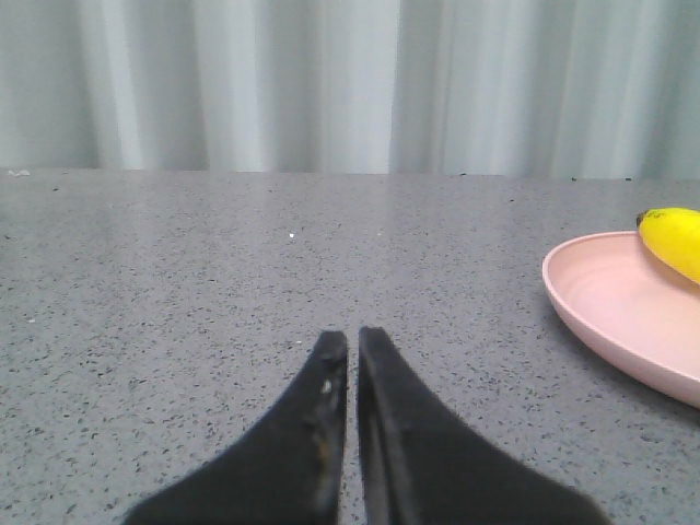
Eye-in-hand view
[request] Compared with the spot now at the image centre, does the plate at (630,306) slip out of the picture later or earlier when the camera turns left?
[reply] earlier
[request] If the goal is to get the banana at (669,230) nearer the photo's vertical midline, should I tap its left or right side?
[reply] right
[request] For a person standing where the camera is and facing the same way, which hand, left or right, is nearer to the plate at (630,306)?
[reply] right
[request] If I rotate the picture 90 degrees clockwise, is the gripper below or above the banana at (669,230)?
[reply] above
